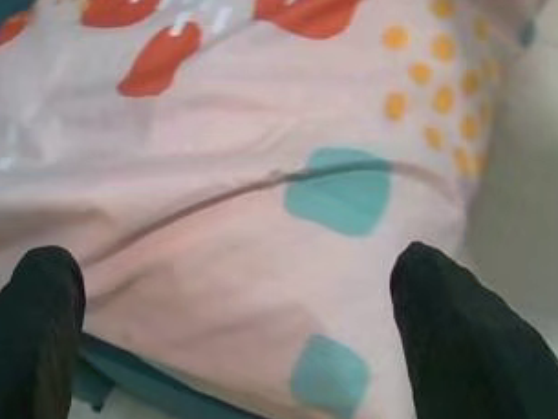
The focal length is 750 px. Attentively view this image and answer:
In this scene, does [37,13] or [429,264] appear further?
[37,13]

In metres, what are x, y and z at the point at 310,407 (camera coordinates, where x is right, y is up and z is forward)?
(0.013, -0.091, 0.361)

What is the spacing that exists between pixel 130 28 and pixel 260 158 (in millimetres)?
132

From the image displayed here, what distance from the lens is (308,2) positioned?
0.403 metres

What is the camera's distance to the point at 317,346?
348mm

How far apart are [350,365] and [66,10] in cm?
28.8

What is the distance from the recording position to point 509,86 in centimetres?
50.4

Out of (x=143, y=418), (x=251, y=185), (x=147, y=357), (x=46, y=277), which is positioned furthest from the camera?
(x=143, y=418)

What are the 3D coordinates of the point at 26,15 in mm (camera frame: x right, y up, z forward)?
(-174, 134, 493)

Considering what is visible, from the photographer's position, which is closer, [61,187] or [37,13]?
[61,187]

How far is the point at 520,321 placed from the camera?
0.090 metres

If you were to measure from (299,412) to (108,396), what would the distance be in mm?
648

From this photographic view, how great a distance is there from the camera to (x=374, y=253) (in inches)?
13.90

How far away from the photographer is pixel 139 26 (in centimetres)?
43.0

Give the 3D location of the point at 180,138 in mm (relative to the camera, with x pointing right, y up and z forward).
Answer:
(-51, 37, 381)

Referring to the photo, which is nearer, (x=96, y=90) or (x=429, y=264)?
(x=429, y=264)

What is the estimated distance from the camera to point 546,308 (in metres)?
0.419

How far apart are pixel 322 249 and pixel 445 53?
12.9 cm

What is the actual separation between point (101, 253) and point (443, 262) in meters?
0.311

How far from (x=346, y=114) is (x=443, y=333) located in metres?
0.286

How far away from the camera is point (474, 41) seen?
41.7 centimetres

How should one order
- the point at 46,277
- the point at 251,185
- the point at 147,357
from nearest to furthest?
the point at 46,277
the point at 251,185
the point at 147,357

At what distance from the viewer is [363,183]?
0.363m
